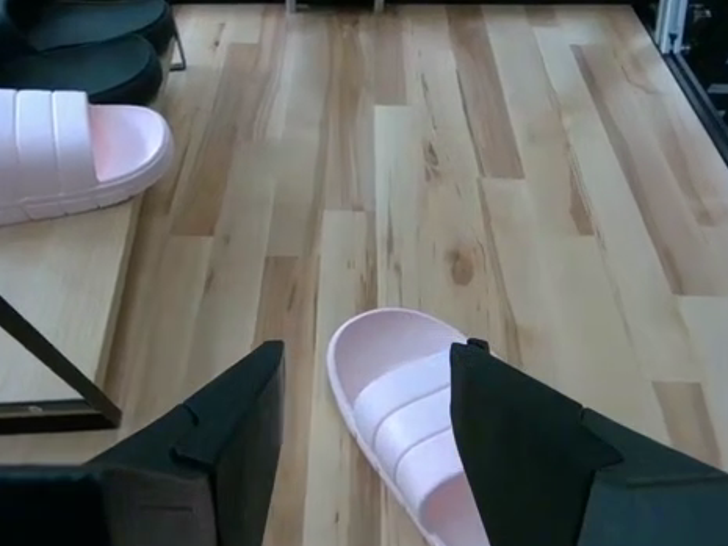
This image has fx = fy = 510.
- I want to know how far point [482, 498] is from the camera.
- 9.0 centimeters or so.
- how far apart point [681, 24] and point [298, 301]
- approx 53.5 centimeters
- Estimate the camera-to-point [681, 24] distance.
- It's 58.0 centimeters away.
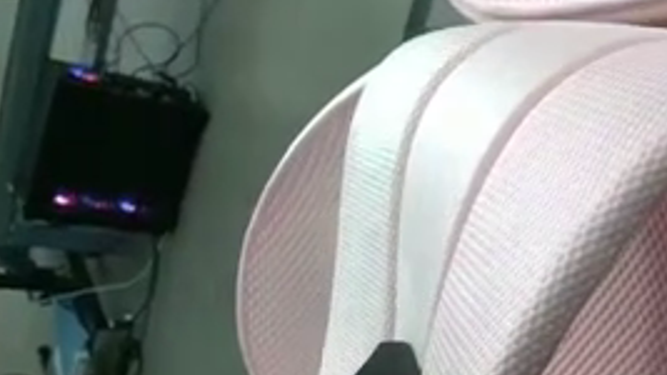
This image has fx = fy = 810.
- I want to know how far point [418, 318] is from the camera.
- 10.4 centimeters or so.
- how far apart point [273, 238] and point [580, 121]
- approx 8.2 centimeters
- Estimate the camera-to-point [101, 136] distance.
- It's 257.0 centimeters away.
